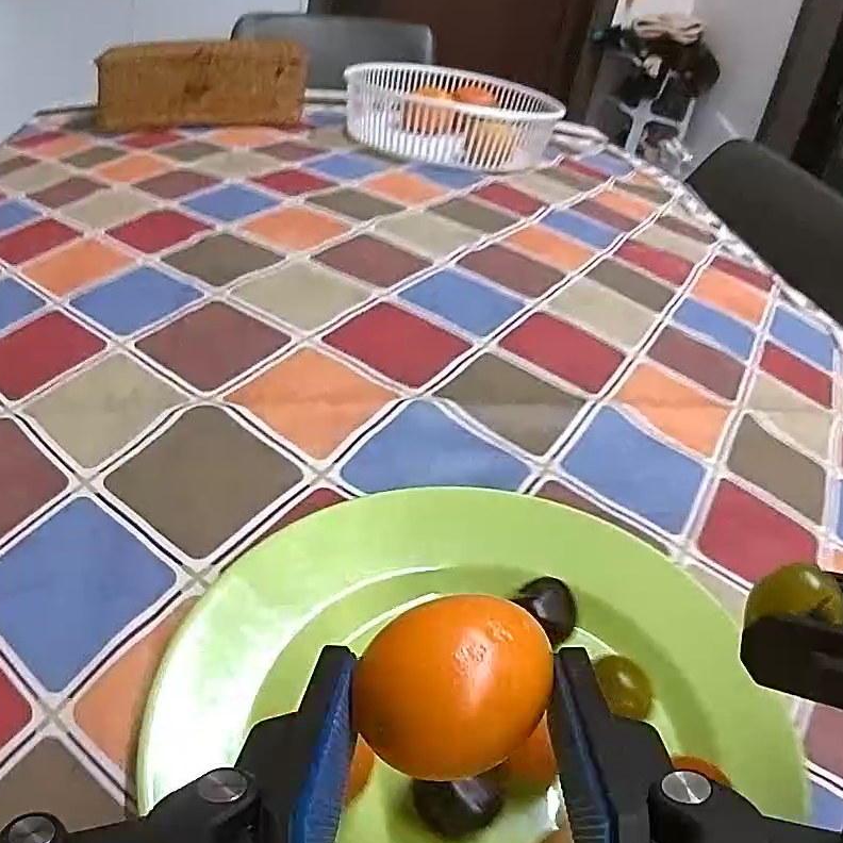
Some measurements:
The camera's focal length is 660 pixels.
Find the depth of the woven box at (214, 80). Report lengths in centimetres. Round it. 61 centimeters.
Would the large orange at (450, 686) make it through a 1 centimeter-wide passage? No.
